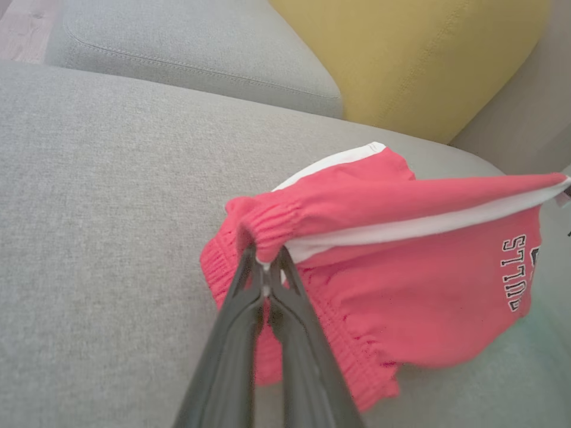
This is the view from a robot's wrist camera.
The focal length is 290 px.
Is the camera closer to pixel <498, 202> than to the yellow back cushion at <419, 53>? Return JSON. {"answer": true}
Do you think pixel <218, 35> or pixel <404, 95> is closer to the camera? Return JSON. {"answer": "pixel <218, 35>"}
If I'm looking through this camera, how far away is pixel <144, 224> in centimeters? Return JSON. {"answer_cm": 18.6}
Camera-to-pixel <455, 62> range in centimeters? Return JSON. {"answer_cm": 59.4}
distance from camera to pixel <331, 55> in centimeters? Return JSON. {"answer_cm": 76.4}
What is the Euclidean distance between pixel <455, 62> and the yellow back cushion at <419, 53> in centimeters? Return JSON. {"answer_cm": 7.6}
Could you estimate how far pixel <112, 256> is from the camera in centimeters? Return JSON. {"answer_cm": 16.4}
